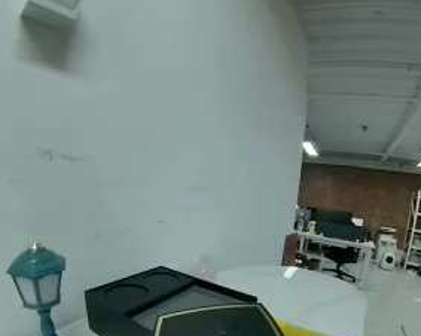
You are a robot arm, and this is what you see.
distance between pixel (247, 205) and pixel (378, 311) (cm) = 283.3
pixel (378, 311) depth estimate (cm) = 208.2
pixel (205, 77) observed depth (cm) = 73.5
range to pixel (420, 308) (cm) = 203.2
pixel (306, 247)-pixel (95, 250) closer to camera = pixel (95, 250)
